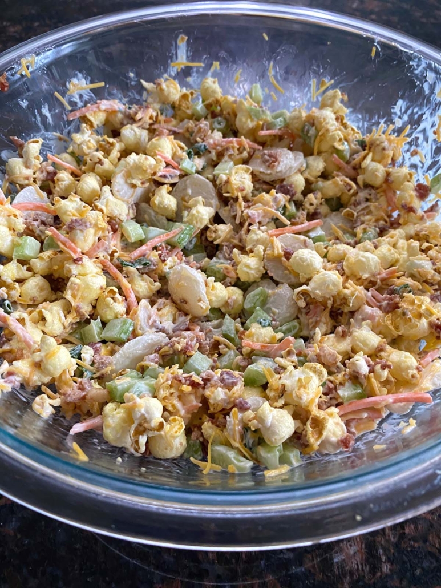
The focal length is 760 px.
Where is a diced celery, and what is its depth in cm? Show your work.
Location: (230, 458)
Edges: (211, 450), (251, 467)
Apparent span = sqrt((251 - 211)**2 + (467 - 450)**2) = 43 px
Real span ~ 1.9 cm
Distance from the camera = focal length * real span / apparent span = 760 * 1.9 / 43 = 33.6 cm
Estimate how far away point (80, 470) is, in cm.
31.4
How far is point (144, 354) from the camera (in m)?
0.370
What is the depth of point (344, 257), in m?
0.400
